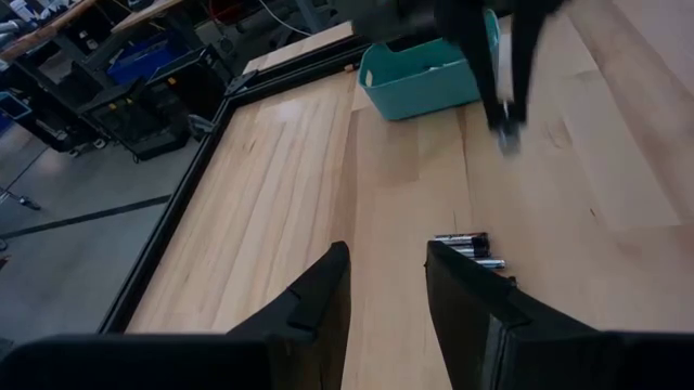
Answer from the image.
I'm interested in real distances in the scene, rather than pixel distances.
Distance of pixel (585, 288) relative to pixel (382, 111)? 10.6 inches
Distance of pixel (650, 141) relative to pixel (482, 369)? 12.2 inches
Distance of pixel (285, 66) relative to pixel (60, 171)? 162.1 inches
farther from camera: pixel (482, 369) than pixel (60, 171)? no
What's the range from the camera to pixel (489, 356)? 2.5 inches
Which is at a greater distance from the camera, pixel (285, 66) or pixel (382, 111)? pixel (285, 66)
